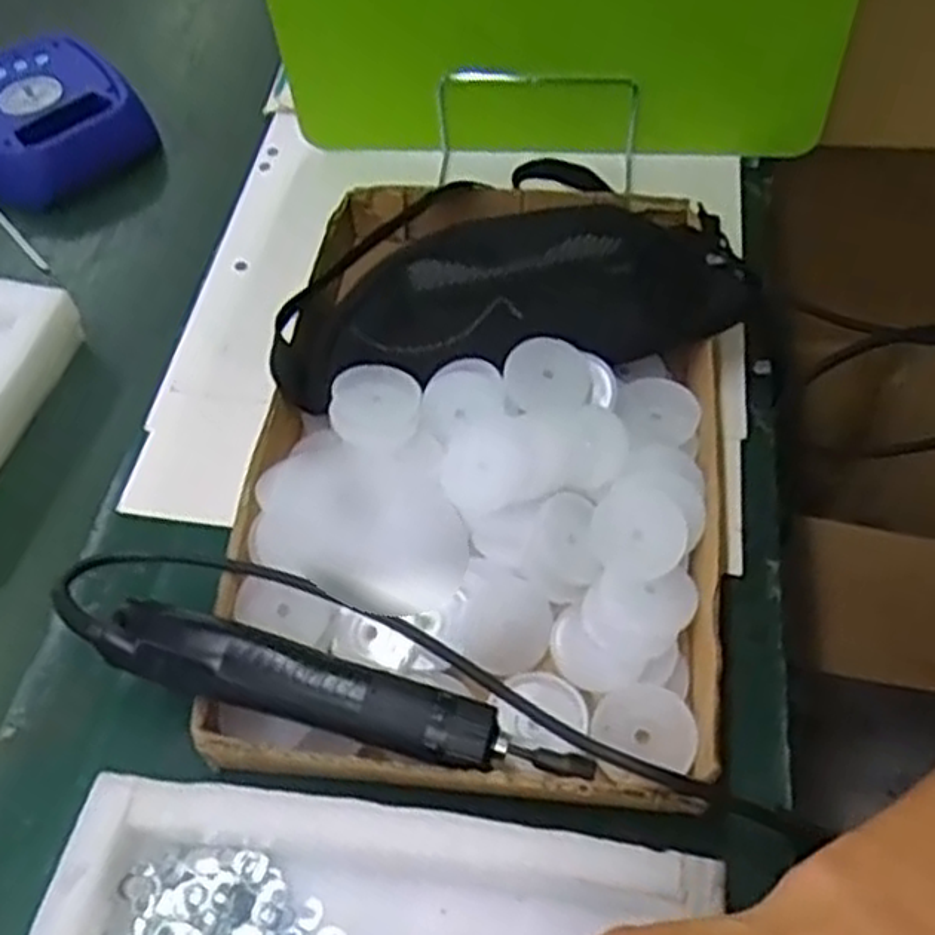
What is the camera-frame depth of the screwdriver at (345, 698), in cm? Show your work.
Opposite edges: (102, 628), (594, 765)
Actual span parallel to the image plane ≈ 24.5 cm
Apparent span = √((594 − 102)² + (765 − 628)²) = 511 px
Focal length ≈ 990 px
Distance from the camera = focal length × actual span / apparent span = 990 × 24.5 / 511 = 47.5 cm
